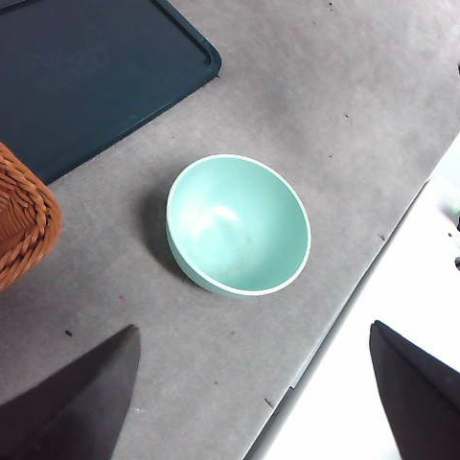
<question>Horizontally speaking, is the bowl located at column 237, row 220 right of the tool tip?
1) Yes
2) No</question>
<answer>2</answer>
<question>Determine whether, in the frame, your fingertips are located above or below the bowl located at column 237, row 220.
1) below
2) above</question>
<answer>1</answer>
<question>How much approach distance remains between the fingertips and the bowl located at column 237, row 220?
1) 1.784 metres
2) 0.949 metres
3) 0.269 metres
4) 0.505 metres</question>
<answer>3</answer>
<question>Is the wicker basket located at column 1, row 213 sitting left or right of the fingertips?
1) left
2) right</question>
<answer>1</answer>
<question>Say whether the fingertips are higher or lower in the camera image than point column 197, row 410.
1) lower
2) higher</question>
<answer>2</answer>
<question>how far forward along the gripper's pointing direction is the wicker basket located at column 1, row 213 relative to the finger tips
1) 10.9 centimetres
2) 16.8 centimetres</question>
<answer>2</answer>
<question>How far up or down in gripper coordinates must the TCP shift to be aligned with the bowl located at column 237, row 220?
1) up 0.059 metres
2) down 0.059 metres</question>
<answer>2</answer>
